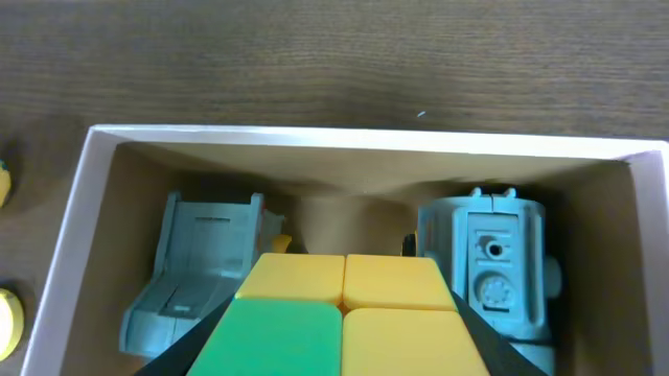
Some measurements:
The point at 612,325 — depth? A rough figure will do. Spell it out. -> ten centimetres
The point at 71,261 and the point at 378,68: how much farther off is the second one? A rough figure will do. Spell it out. -> eleven centimetres
Give me the range from the camera to the point at 283,32. A rough figure will do. Spell it out. -> twenty-five centimetres
Identify the one closer to the camera: the point at 305,227 or the point at 234,159. -> the point at 234,159
Judging from the image, how far is the point at 305,227 from the point at 612,325? A rough figure will do. Spell it out. -> fifteen centimetres
